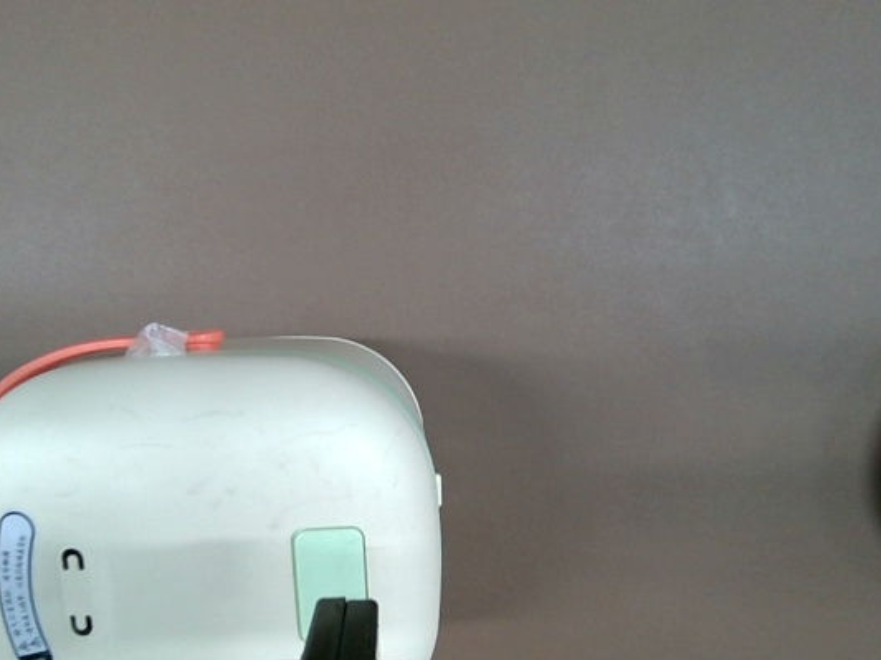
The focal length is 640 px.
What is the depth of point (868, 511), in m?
0.403
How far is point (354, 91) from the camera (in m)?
0.375
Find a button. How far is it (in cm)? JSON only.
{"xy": [328, 571], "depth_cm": 22.8}
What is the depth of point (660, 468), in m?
0.404
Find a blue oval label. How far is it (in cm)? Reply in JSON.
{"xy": [14, 589], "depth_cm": 23.2}
